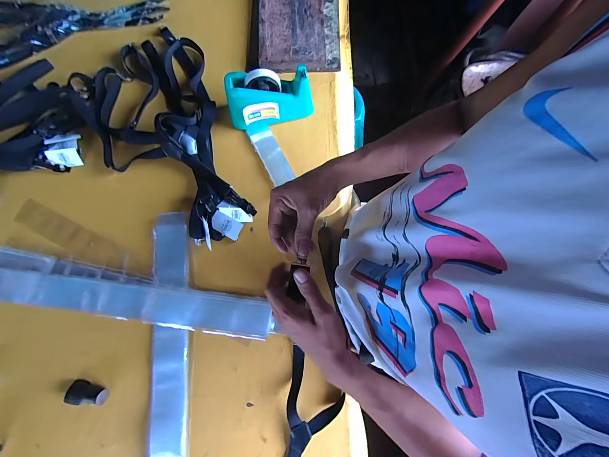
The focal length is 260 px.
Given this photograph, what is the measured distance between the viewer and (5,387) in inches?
20.62

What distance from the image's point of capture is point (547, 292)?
5.89 inches

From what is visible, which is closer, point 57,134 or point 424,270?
point 424,270

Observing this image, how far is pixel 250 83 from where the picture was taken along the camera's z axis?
575 mm

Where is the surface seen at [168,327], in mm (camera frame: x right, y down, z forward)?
(-283, 207, 547)

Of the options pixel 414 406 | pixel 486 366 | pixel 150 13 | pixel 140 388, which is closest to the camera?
pixel 486 366

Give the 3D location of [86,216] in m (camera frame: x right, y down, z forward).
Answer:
(-0.513, -0.029, 0.617)

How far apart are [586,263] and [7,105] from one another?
1.08 metres

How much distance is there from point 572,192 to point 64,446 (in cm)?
83.1

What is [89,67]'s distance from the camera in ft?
2.42

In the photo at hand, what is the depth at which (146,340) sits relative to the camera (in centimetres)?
56.2

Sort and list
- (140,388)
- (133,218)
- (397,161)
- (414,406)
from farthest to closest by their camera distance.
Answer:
(133,218)
(140,388)
(397,161)
(414,406)

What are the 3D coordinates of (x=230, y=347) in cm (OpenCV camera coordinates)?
(-15.1, 24.6, 53.9)

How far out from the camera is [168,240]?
0.60 m

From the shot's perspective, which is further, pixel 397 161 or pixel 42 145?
pixel 42 145

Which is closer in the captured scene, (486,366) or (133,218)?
(486,366)

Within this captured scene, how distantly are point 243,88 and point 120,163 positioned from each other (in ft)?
1.23

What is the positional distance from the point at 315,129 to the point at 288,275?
42.3 centimetres

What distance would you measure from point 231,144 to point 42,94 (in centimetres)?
48.4

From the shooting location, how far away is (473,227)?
7.92 inches

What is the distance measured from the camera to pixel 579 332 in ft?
0.45

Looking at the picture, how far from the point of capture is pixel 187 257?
593 mm

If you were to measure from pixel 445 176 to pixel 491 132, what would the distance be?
45 millimetres
